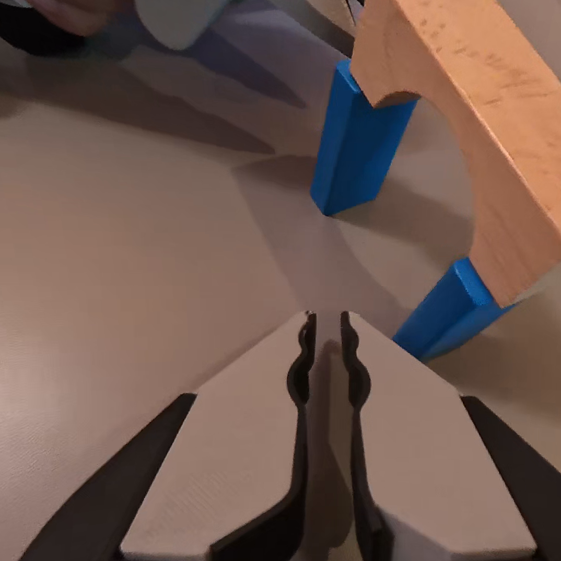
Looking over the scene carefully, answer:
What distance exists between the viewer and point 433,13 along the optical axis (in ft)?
0.378

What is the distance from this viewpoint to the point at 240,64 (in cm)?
23.7

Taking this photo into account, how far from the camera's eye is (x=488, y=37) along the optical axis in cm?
11.3

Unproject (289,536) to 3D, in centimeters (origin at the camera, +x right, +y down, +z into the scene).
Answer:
(0.2, 4.5, 6.6)

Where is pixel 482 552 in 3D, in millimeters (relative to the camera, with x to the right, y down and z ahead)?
(31, 41, 53)

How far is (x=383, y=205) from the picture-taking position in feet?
0.659

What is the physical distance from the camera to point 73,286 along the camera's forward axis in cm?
17.0

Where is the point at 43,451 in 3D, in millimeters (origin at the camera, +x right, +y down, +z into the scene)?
(-76, 58, 140)

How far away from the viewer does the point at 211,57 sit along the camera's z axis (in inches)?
9.36

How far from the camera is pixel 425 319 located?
13.5 cm

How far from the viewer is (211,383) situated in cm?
9.9

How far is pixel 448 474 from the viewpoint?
67 mm
